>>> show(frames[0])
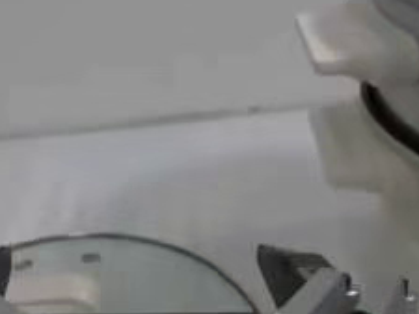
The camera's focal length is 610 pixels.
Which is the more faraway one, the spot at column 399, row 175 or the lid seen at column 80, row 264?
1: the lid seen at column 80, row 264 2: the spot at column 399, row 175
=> 1
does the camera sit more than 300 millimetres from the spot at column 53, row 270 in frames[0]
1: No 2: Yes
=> 2
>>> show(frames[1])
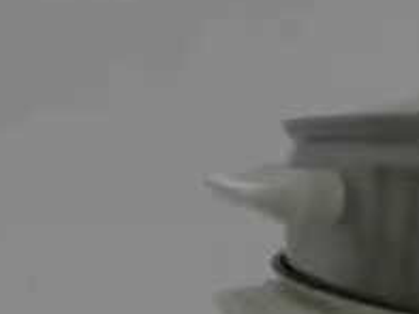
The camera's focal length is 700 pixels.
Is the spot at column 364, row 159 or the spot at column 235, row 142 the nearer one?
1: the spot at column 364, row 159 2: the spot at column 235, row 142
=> 1
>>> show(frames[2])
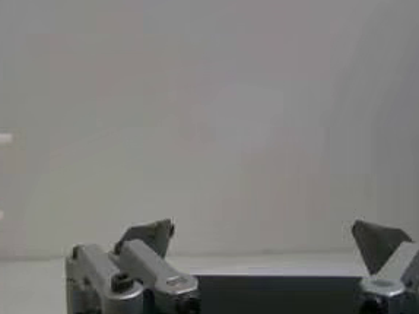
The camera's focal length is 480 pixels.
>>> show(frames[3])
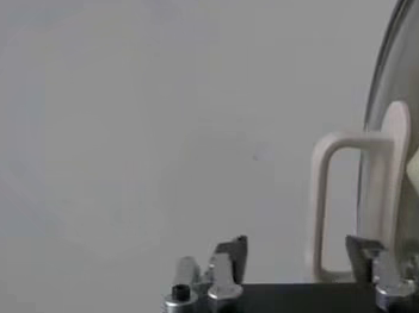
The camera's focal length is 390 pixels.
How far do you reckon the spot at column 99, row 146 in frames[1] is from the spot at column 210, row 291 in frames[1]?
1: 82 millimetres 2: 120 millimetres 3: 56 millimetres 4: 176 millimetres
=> 4
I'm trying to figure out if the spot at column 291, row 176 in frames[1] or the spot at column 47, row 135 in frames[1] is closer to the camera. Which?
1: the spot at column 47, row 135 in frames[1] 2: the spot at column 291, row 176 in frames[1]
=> 2
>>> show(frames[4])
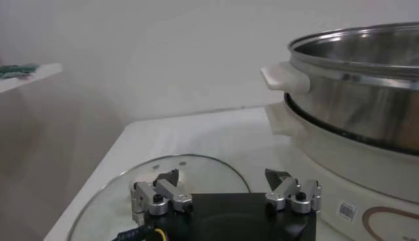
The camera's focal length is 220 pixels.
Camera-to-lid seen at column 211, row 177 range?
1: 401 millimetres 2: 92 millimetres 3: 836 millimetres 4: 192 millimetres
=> 1
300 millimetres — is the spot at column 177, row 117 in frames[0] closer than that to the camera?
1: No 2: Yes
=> 1
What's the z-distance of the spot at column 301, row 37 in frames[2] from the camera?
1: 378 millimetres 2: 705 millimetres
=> 2
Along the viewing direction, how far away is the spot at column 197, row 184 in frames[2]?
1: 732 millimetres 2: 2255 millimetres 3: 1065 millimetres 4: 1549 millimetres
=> 1
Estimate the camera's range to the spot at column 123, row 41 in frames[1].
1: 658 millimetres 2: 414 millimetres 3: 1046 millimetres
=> 1
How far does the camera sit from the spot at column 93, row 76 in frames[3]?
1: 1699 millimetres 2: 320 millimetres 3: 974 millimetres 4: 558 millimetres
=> 4
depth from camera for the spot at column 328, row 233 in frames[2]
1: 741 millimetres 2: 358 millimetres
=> 1
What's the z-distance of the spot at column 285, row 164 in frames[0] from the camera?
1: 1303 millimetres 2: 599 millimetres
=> 2
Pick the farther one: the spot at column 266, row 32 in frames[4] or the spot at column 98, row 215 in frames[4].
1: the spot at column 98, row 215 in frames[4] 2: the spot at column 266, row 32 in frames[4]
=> 2
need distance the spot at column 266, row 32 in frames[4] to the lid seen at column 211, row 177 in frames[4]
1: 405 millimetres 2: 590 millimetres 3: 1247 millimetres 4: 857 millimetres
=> 1
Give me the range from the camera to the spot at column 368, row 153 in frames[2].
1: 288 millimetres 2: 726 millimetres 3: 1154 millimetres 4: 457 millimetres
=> 2
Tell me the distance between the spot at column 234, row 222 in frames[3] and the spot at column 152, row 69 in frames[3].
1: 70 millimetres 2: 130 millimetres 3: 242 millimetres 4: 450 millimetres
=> 3
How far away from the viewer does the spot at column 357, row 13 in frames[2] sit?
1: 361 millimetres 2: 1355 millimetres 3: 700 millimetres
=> 3
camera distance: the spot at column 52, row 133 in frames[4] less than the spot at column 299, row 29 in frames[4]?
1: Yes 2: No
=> 2
